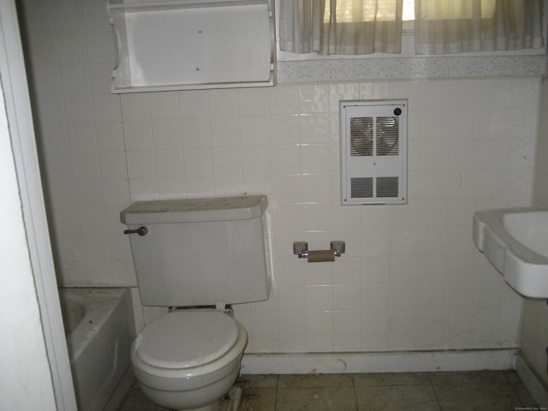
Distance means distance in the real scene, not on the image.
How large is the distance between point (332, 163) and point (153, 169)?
78 cm

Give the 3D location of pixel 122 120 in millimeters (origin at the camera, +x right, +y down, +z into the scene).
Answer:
(-648, -365, 1809)

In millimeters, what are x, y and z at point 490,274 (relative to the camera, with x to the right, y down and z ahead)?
(964, 307, 1881)

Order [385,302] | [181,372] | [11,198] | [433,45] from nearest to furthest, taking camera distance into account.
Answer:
1. [11,198]
2. [181,372]
3. [433,45]
4. [385,302]

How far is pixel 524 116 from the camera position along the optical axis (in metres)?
1.74

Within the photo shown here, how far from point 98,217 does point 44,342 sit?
4.93ft

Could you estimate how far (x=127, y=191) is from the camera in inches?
73.6

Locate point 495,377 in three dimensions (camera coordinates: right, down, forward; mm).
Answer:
(1007, 781, 1919)

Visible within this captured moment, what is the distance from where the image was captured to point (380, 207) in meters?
1.84

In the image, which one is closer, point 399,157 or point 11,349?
point 11,349

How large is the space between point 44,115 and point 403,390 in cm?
197

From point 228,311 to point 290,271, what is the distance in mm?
338

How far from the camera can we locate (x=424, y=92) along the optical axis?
1.73 m

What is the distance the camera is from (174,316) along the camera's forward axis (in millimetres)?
1668

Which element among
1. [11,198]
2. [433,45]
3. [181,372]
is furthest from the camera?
[433,45]

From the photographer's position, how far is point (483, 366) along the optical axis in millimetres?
1962

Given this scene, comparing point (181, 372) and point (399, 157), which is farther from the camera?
point (399, 157)

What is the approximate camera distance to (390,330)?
77.1 inches

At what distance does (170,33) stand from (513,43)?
134 cm

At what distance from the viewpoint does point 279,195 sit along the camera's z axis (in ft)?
6.04

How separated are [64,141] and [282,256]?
42.5 inches

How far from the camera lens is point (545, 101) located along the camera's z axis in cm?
168

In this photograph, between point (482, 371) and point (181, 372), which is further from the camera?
point (482, 371)
